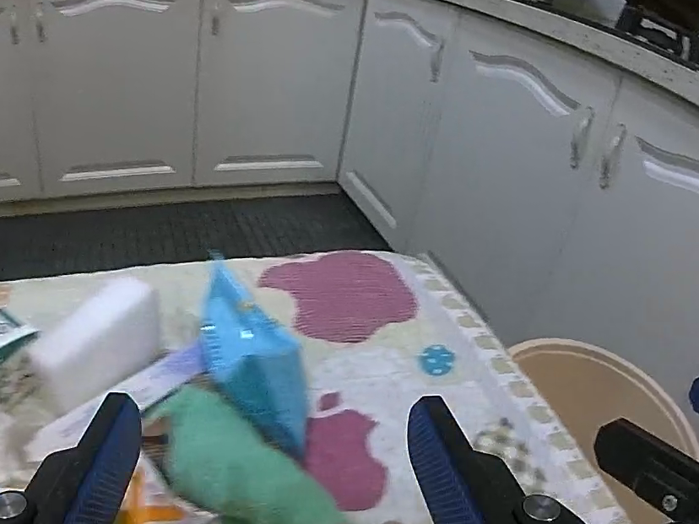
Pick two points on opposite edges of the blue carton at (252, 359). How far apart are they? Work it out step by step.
Actual size ≈ 5.1 cm
Endpoints: (218, 391), (286, 329)
Apparent size = √((286 - 218)² + (391 - 329)²) = 92 px
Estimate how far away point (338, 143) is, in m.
1.596
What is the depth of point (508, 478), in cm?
8.6
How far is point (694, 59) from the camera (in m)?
0.680
